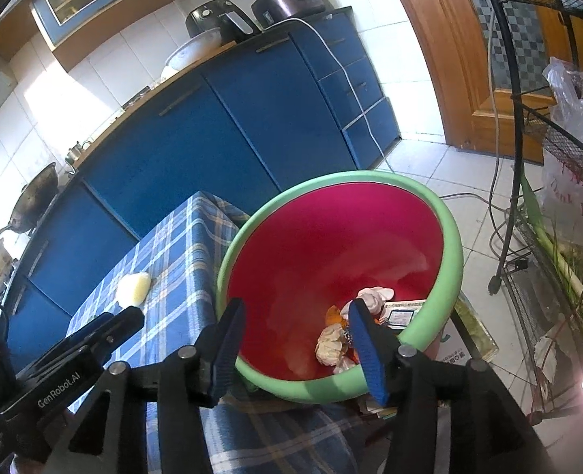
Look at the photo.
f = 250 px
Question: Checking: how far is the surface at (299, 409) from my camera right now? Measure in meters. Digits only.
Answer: 0.210

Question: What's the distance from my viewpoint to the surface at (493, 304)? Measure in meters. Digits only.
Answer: 0.497

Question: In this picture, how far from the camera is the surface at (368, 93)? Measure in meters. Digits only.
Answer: 1.002

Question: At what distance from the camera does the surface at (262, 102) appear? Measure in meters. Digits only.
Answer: 0.749

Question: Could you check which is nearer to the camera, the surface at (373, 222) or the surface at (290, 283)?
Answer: surface at (373, 222)

